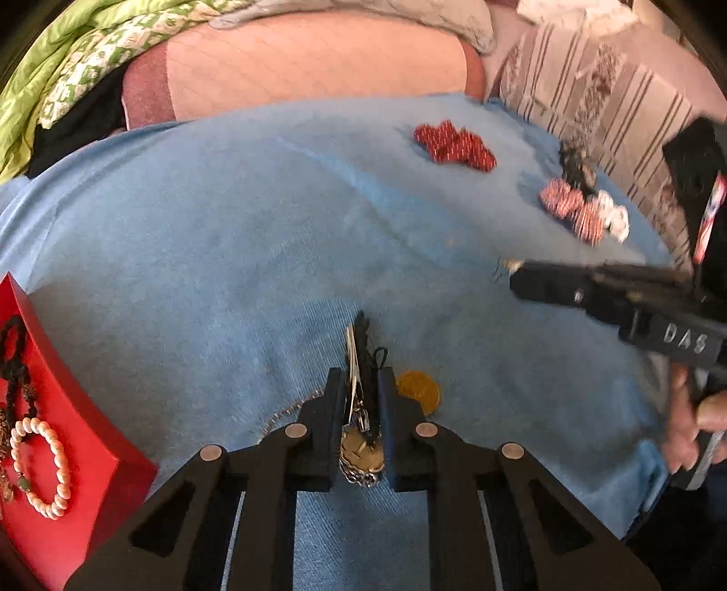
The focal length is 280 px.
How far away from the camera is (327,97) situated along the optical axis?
16.13 inches

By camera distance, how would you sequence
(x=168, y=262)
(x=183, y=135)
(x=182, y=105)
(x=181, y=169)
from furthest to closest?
(x=182, y=105)
(x=183, y=135)
(x=181, y=169)
(x=168, y=262)

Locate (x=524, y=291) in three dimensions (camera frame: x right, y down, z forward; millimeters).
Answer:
(84, -6, 127)

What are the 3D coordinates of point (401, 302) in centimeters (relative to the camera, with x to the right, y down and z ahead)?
(2.4, -0.1, 16.6)

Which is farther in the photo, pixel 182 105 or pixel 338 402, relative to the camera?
pixel 182 105

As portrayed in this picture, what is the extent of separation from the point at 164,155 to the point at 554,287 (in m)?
0.396

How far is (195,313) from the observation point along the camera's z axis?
14.2 cm

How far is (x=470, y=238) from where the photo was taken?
0.210 metres

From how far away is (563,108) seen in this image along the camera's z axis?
395mm

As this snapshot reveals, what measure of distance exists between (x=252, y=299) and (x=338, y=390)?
8.2 cm

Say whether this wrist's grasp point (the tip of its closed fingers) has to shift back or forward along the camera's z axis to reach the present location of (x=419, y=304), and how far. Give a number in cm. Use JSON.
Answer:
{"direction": "forward", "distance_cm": 3.6}

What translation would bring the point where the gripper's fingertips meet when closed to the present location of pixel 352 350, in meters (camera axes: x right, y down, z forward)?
(-0.004, -0.012, 0.006)

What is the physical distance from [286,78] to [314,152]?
0.871 feet

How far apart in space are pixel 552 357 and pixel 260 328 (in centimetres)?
18.7

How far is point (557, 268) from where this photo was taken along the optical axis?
11.3 cm

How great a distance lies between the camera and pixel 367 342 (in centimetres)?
14.6

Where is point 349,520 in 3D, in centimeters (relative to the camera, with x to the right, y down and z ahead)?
(-0.5, 9.5, 9.6)

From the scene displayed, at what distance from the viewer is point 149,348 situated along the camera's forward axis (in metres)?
0.125

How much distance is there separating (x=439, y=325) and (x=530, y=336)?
7.0 cm

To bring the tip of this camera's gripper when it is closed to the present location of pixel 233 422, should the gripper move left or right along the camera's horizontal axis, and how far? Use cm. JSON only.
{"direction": "left", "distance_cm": 6.1}

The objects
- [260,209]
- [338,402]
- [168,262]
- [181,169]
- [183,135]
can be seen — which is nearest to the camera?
[338,402]

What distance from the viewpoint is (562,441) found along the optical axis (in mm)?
122

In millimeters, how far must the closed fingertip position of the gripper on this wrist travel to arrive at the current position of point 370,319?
37

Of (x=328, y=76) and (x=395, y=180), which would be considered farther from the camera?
(x=328, y=76)

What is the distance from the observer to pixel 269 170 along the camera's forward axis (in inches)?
8.99

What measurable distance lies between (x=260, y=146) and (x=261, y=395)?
26.1 cm

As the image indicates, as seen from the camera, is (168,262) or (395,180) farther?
(395,180)
